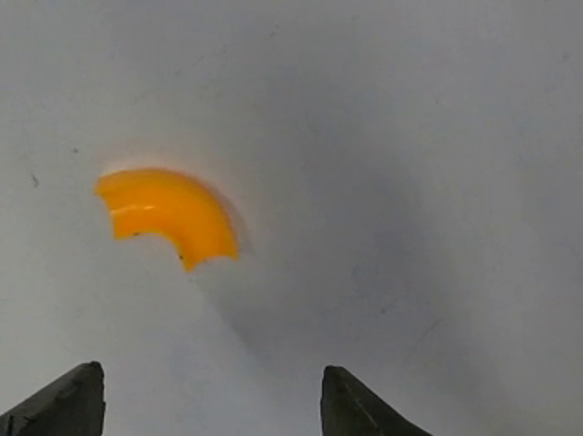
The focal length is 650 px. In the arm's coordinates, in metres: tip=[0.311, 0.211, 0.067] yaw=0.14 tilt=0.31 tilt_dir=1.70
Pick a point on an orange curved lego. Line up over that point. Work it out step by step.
Orange curved lego: pixel (170, 203)
Spot straight below the gripper: (216, 262)
Error right in the image ~ -0.012 m
Error up in the image ~ 0.022 m
Image right, in the arm's axes = (cos(yaw), sin(yaw)) = (cos(0.14), sin(0.14)) = (0.990, 0.140)
Image up, in the arm's axes = (-sin(yaw), cos(yaw)) = (-0.140, 0.990)
Move = error right * image right + error up * image up = -0.012 * (0.990, 0.140) + 0.022 * (-0.140, 0.990) = (-0.015, 0.020) m
Target = tip + move = (0.311, 0.211) + (-0.015, 0.020) = (0.296, 0.231) m
Length of the move = sqrt((-0.015)**2 + 0.020**2) = 0.025 m
Lined up before the move (within 0.02 m)? 0.025 >= 0.02, so no
